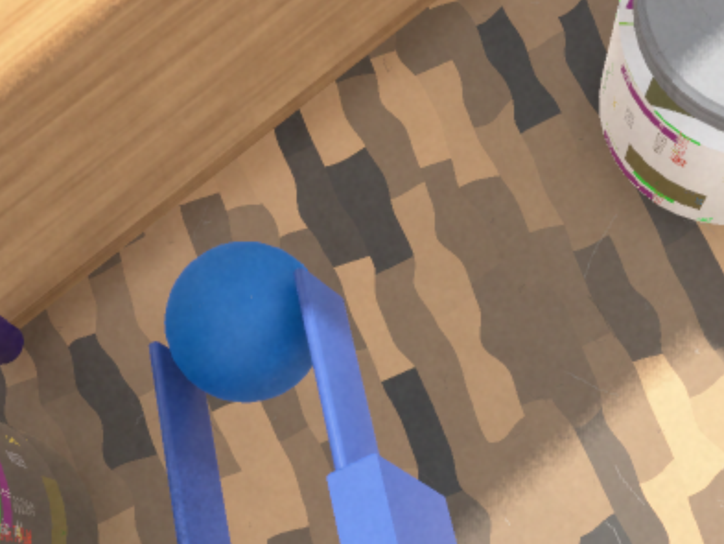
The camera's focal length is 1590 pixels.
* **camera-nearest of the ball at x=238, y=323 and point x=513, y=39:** the ball at x=238, y=323
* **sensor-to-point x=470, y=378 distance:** 49.9 cm
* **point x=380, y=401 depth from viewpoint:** 50.0 cm
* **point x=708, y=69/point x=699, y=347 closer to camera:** point x=708, y=69
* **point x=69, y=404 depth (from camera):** 50.6 cm
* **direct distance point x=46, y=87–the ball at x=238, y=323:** 16.2 cm
